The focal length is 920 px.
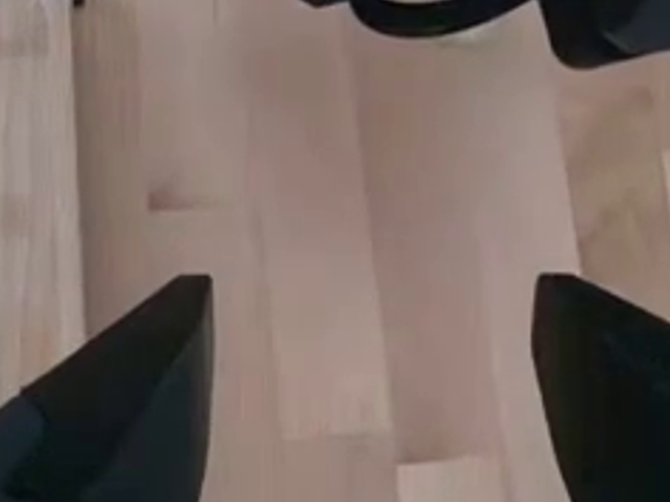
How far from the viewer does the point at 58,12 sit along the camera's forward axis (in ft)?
1.141

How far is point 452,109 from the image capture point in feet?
1.377

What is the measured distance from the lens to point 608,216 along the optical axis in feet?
1.405

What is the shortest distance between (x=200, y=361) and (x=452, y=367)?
32.3cm

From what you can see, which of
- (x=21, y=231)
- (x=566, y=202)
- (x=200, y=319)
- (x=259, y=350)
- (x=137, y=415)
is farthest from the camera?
(x=566, y=202)

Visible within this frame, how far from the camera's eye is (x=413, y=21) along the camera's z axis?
11.51 inches

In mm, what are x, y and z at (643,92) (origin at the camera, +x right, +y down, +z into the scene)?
(144, -75, 437)

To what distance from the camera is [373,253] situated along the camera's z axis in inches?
16.06

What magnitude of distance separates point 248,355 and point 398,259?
0.077 metres

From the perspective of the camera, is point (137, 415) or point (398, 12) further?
point (398, 12)

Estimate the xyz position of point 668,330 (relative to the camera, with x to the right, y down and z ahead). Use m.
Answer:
(0.032, 0.007, 0.091)

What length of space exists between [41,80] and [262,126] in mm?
101

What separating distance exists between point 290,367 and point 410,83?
0.137 meters

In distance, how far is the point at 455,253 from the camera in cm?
41.5

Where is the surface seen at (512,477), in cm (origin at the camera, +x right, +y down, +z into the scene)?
(7.5, 9.5, 41.1)

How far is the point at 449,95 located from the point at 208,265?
5.25 inches

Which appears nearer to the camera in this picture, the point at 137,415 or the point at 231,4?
the point at 137,415

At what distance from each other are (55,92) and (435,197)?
17.1 centimetres

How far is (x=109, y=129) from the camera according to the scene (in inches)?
15.43

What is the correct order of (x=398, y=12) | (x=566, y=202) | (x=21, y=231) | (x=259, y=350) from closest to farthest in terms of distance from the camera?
(x=398, y=12) → (x=21, y=231) → (x=259, y=350) → (x=566, y=202)

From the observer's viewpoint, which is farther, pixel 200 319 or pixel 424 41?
pixel 424 41

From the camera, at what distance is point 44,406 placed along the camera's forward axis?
0.072m

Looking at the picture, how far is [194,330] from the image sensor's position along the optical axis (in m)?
0.090
